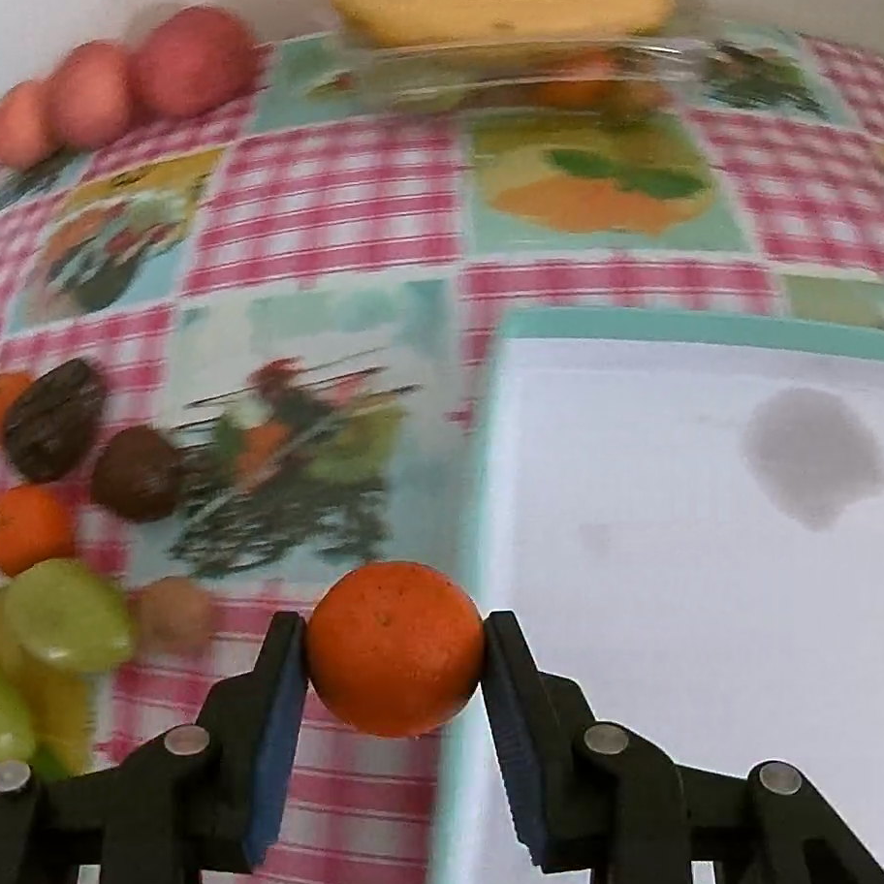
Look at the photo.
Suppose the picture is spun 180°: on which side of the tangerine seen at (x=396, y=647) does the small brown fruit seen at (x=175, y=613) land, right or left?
right

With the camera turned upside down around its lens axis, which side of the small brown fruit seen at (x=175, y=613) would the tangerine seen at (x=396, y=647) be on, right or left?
left

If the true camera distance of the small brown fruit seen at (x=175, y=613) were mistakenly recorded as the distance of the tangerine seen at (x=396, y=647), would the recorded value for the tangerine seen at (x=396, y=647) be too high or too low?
too high

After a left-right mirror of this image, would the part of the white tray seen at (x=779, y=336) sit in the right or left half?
left

